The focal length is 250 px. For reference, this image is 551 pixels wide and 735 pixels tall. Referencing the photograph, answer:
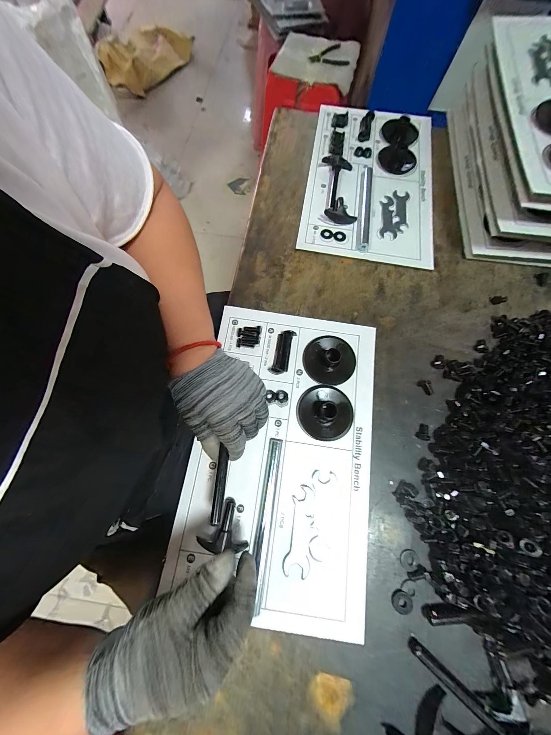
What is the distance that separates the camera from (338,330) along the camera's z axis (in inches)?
14.34

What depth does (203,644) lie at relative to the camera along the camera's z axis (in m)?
0.185

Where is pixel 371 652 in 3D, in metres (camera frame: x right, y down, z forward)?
(0.101, 0.300, 0.261)

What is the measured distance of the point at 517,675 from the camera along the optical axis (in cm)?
25.9

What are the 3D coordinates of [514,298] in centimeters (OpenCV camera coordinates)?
(37.5, -10.8, 38.8)

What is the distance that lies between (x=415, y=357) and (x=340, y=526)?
25.1cm

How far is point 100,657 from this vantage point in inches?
7.20

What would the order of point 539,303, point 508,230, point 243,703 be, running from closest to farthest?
point 243,703 → point 508,230 → point 539,303

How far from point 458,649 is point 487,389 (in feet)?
0.961

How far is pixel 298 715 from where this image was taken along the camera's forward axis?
0.248 metres

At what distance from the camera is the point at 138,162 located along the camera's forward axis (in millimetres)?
237

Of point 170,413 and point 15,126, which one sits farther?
point 170,413

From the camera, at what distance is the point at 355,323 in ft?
1.212

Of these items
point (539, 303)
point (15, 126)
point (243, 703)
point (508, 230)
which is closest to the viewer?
point (15, 126)

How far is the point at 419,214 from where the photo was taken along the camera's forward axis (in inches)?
16.83

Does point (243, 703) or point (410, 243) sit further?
point (410, 243)

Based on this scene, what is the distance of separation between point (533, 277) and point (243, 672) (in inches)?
25.87

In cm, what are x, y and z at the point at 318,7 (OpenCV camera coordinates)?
(16.8, -141.0, 97.0)

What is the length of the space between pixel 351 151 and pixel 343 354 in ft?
1.346

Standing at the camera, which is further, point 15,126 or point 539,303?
point 539,303

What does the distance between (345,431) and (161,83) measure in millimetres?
2305

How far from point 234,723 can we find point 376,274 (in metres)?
0.564

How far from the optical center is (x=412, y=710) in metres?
0.250
